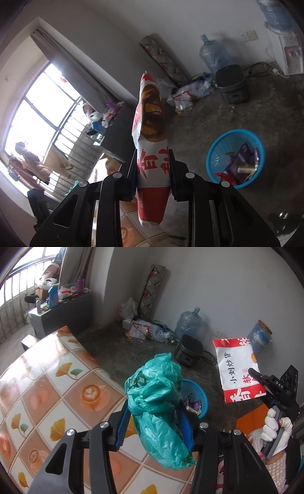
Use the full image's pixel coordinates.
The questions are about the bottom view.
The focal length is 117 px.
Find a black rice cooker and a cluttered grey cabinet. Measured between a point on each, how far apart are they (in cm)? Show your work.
Black rice cooker: at (189, 351), depth ≈ 92.9 cm
Cluttered grey cabinet: at (62, 309), depth ≈ 60.5 cm
Offset across the image ≈ 105.3 cm
Depth offset = 92.9 - 60.5 = 32.4 cm
Distance = √(offset across the image² + depth offset²) = √(105.3² + 32.4²) = 110.2 cm
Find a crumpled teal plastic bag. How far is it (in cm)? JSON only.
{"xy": [158, 404], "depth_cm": 8.8}
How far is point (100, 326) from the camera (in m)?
1.119
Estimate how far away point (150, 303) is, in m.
1.215
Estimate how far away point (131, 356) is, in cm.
96.5
